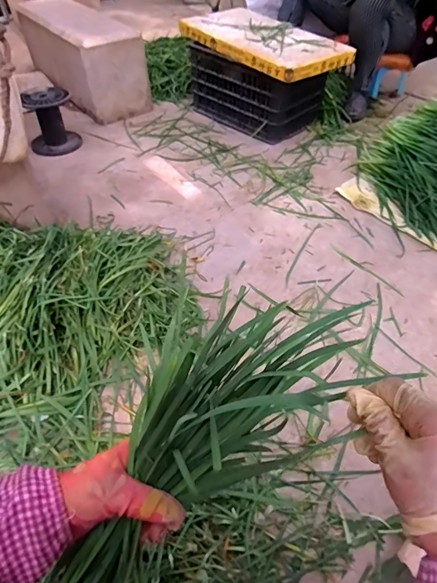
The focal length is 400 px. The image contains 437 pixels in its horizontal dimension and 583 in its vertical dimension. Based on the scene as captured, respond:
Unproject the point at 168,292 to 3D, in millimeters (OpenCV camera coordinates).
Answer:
(-116, 2, 919)

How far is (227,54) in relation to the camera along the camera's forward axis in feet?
4.390

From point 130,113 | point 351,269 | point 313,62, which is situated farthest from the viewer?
point 130,113

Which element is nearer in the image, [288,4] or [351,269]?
[351,269]

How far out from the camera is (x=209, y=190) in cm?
126.4

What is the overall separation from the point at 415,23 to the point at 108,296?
4.618ft

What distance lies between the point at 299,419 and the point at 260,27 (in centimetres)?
132.3

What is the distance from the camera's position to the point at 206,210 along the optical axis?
3.916 feet

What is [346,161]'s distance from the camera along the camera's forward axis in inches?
53.02

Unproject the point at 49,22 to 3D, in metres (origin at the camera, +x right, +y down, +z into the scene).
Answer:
(-0.622, -0.993, 1.465)

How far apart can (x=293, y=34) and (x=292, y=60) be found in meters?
0.242

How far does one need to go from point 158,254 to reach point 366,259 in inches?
21.47

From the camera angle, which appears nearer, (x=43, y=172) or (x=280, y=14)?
(x=43, y=172)

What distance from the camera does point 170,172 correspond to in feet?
4.353

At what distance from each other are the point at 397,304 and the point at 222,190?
0.627 m

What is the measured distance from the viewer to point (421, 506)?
23.0 cm

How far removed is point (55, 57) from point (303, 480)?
168.3cm

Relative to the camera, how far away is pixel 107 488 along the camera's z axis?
31.6 cm

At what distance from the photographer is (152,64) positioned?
5.364 ft

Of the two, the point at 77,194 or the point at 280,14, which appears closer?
the point at 77,194

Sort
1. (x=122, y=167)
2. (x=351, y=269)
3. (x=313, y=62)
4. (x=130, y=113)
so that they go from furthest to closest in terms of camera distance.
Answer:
(x=130, y=113), (x=122, y=167), (x=313, y=62), (x=351, y=269)

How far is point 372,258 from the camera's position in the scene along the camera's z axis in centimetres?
103.6

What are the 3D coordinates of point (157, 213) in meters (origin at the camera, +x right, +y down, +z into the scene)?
(-0.185, -0.235, 1.199)
